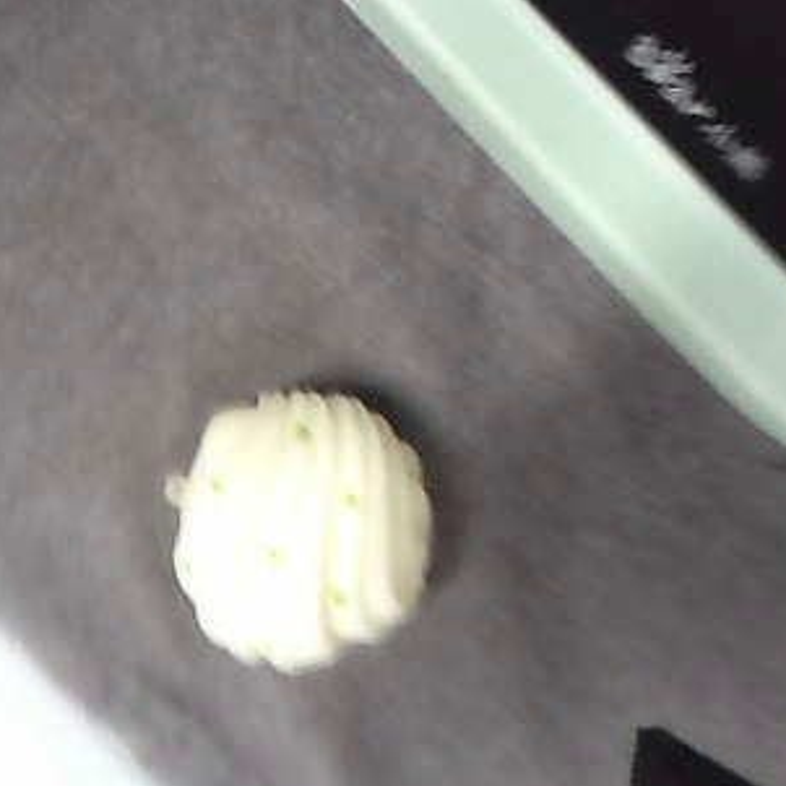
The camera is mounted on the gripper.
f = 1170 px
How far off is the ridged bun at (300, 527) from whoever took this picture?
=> about 23.5 cm
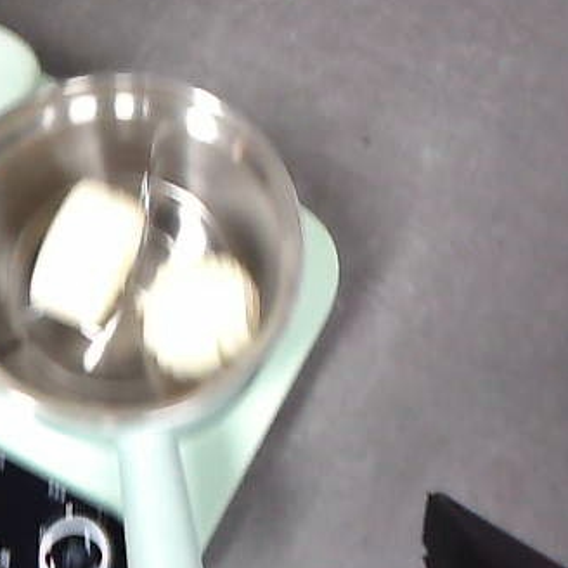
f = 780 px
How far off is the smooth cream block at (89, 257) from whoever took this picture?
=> about 33.1 cm
